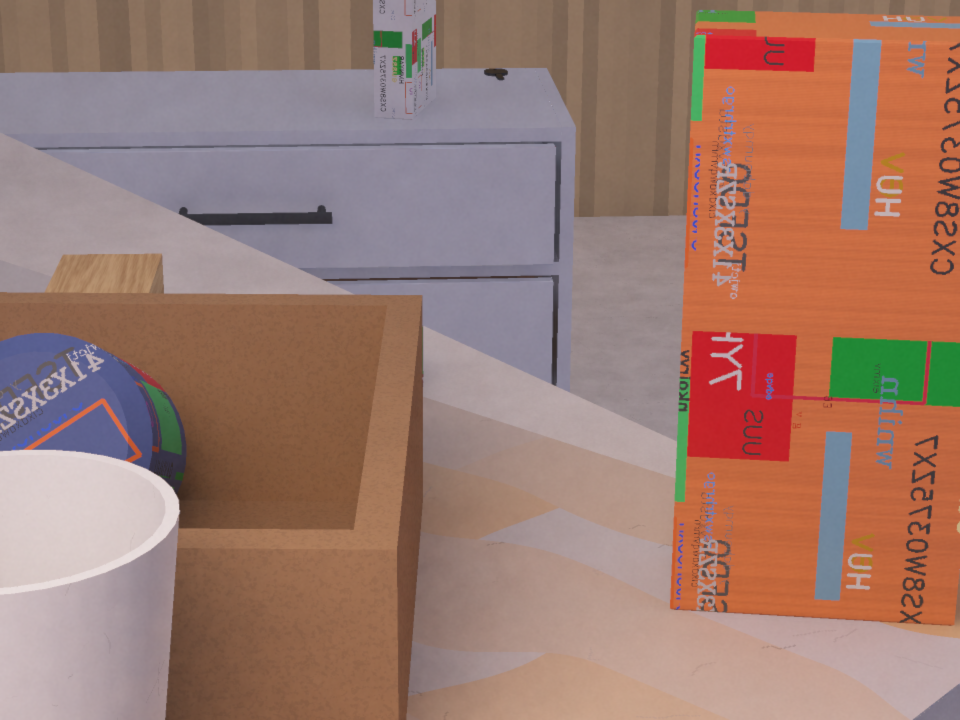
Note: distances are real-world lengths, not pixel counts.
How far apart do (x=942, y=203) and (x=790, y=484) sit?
0.10 metres

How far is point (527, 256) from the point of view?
1928mm

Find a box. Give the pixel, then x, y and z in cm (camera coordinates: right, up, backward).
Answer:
[821, 320], at (10.0, 1.2, -59.2)

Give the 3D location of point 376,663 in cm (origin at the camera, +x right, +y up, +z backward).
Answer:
(-2.6, -7.7, -50.9)

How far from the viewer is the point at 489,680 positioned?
58.8cm

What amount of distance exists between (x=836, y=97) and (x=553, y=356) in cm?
144.5

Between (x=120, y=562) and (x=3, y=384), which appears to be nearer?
(x=120, y=562)

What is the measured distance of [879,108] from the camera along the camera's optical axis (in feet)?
1.87

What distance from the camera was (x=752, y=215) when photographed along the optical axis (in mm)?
584

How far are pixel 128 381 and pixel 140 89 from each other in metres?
1.51

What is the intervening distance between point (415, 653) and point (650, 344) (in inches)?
108.41

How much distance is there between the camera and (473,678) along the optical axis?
58.9 centimetres

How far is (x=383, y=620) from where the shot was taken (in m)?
0.51

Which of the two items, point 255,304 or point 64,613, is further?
point 255,304

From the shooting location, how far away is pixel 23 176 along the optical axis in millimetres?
1118

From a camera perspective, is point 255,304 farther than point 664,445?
No

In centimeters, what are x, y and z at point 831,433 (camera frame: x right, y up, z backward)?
(10.5, -2.2, -60.4)

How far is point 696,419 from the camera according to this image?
0.61m
